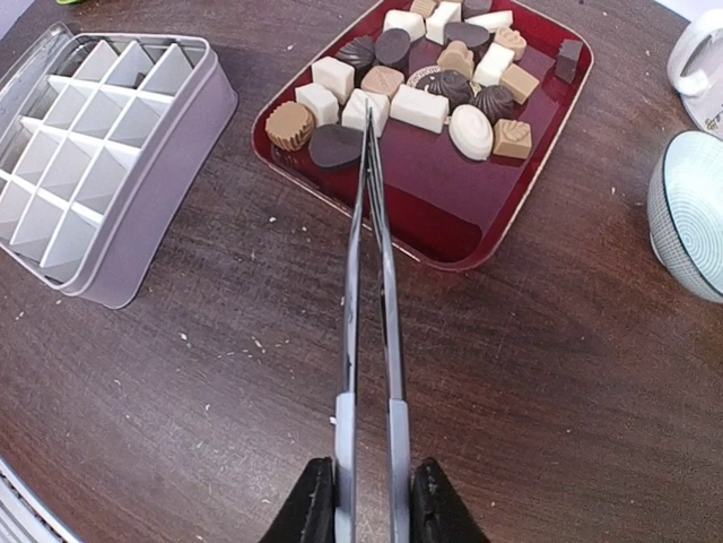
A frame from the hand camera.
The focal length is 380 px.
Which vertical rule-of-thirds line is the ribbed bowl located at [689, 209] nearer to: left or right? right
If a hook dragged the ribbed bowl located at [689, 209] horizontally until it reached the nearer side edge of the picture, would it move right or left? right
